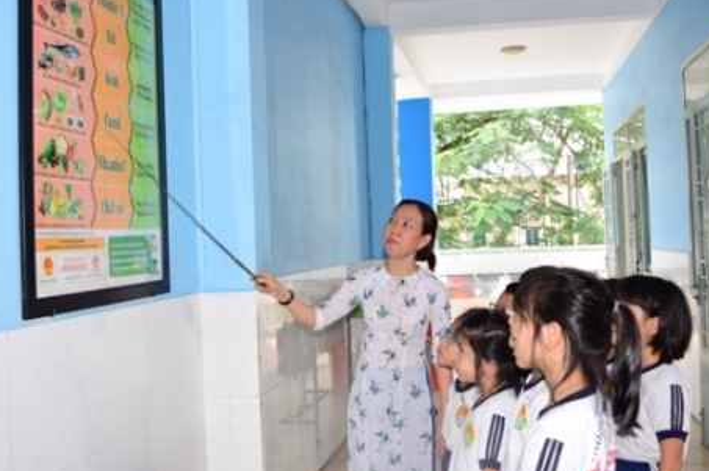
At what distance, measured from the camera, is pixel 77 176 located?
1.94m

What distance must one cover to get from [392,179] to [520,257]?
316 inches

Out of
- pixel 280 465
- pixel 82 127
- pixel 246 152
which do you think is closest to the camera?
pixel 82 127

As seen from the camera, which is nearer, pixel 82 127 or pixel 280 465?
pixel 82 127

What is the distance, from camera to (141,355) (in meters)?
2.23

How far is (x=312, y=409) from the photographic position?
13.1ft

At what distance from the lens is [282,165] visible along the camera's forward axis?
358 centimetres

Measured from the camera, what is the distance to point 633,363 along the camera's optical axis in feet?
5.12

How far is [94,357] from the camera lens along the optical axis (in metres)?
1.99

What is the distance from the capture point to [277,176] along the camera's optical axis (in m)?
3.48

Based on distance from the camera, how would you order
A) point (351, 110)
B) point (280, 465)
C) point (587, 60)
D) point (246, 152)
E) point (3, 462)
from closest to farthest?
point (3, 462) < point (246, 152) < point (280, 465) < point (351, 110) < point (587, 60)

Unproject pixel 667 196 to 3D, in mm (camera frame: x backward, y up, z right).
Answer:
(-6066, 291, 2316)

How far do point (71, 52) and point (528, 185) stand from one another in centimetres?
1621

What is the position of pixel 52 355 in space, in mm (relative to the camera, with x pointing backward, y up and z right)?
(-1817, -268, -672)

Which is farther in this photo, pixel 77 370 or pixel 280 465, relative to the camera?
pixel 280 465

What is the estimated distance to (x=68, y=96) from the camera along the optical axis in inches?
75.1

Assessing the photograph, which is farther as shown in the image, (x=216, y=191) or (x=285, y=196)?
(x=285, y=196)

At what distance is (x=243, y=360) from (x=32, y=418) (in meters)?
0.92

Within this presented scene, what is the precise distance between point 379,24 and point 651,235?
2.90 metres

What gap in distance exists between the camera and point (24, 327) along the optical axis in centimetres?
172

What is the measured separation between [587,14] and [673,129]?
110cm

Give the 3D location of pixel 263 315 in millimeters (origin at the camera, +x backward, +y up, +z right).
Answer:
(-2707, -263, -301)

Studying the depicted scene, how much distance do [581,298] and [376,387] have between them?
1.40 metres
